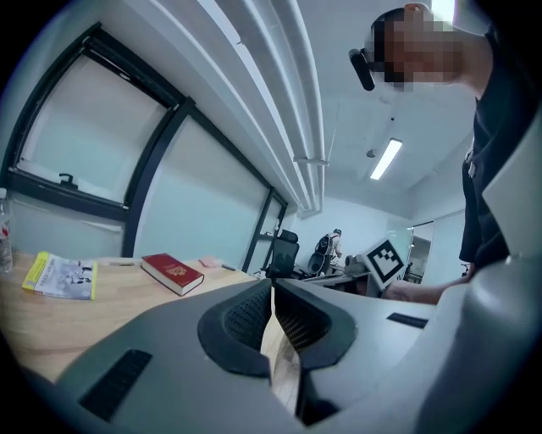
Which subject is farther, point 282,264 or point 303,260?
point 303,260

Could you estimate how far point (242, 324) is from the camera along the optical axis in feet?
0.228

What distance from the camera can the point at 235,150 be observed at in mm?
1278

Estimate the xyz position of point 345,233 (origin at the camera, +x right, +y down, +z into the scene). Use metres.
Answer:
(2.084, 0.471, 3.328)

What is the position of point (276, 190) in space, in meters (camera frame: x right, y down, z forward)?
(0.091, -0.503, 2.375)

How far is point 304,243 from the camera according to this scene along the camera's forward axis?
3.633 meters

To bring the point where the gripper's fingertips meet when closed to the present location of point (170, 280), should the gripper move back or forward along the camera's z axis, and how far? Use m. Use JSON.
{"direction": "forward", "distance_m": 0.301}

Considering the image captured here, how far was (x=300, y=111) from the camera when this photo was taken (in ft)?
2.907

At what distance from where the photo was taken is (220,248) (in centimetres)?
151.3

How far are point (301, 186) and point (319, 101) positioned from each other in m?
1.642

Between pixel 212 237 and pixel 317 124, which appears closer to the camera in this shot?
pixel 317 124

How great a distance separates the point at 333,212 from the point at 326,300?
390.7 centimetres

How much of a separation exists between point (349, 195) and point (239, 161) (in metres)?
3.399

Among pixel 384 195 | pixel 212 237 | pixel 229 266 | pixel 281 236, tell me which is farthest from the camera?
pixel 384 195

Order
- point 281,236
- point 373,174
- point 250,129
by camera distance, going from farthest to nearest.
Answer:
point 373,174
point 281,236
point 250,129

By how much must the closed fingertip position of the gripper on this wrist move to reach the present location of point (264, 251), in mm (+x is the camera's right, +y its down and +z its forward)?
(-160, 693, 2603)

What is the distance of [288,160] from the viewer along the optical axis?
1.608 meters

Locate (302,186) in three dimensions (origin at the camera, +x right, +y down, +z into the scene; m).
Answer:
(0.572, -0.554, 2.283)

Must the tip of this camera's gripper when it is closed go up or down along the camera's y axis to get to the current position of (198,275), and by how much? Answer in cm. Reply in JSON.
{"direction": "down", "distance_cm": 23.2}

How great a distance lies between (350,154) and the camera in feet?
8.270

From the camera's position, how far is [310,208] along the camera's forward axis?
3.612 meters

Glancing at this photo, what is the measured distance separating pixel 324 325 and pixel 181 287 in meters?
0.570

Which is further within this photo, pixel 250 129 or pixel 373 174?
pixel 373 174

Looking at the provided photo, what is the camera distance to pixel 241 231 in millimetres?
1831

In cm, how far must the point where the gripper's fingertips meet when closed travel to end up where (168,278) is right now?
56.6

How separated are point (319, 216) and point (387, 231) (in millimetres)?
2094

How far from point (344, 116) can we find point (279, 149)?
1.441 m
